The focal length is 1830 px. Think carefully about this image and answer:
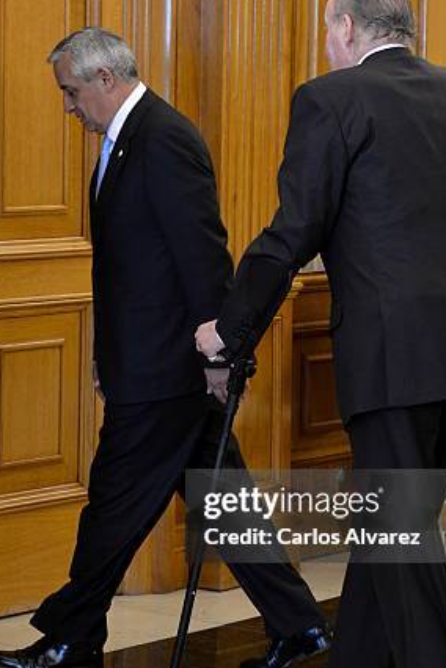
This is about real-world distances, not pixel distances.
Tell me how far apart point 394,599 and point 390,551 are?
0.11 meters

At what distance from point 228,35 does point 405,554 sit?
8.08 ft

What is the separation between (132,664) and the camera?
516 centimetres

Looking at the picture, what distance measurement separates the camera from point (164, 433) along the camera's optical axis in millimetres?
4962

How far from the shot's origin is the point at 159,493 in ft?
16.3

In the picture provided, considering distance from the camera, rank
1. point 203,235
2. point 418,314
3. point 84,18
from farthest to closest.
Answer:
point 84,18, point 203,235, point 418,314

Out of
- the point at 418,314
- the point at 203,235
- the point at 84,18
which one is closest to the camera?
the point at 418,314

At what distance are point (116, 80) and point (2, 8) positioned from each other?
78cm

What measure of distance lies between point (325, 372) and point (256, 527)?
1.83m

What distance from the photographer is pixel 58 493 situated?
5.84 m

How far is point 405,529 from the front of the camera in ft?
13.4

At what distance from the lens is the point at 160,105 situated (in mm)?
4918

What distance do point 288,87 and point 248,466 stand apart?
4.28 feet

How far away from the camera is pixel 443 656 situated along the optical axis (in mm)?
3971

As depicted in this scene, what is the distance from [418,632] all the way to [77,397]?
2139 mm

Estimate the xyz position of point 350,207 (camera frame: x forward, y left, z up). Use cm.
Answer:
(400, -28, 28)

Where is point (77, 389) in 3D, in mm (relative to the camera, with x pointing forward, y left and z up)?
(5864, 464, -178)

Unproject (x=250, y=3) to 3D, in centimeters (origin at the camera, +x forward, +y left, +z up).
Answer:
(602, -9, 108)

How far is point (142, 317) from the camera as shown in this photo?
4.90 metres

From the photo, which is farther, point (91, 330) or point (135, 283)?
point (91, 330)

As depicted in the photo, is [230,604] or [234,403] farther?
[230,604]

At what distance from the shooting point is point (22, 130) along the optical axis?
5607 millimetres

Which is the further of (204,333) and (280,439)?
(280,439)
